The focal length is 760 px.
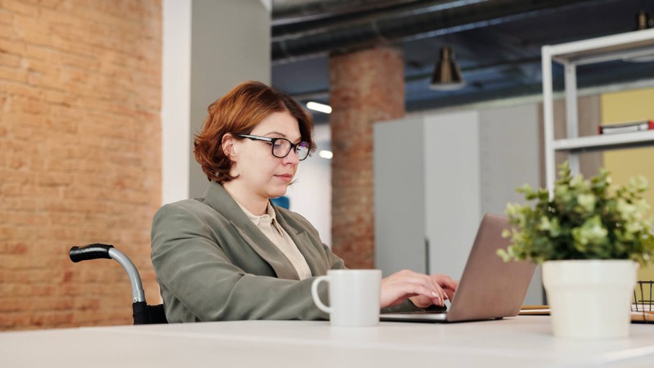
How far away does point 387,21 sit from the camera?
704cm

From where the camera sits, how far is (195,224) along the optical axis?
5.63 feet

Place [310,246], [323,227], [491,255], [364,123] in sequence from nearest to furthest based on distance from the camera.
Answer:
[491,255], [310,246], [364,123], [323,227]

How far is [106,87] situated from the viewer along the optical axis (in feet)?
13.8

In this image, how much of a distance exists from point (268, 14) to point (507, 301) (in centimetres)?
372

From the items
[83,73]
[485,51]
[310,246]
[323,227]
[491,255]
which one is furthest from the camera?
[323,227]

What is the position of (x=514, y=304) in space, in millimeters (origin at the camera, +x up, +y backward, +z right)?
(-241, -1531, 375)

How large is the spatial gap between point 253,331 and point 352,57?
6.90 m

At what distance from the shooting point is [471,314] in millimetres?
1393

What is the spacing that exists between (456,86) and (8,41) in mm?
4729

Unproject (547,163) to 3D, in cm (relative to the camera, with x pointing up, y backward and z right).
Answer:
(11, -419, 121)

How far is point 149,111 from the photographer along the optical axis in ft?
14.3

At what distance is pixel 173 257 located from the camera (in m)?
1.63

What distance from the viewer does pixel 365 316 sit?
3.94 feet

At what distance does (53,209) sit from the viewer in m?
3.89

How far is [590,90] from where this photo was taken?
1038 cm

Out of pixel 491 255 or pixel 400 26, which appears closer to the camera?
pixel 491 255

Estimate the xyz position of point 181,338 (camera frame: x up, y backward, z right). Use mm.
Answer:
(-203, -1007, -192)

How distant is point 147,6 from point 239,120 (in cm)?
257

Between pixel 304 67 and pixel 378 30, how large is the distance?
10.3ft

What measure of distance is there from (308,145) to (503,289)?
96 centimetres

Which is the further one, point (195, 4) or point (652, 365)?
point (195, 4)

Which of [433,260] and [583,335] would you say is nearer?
[583,335]
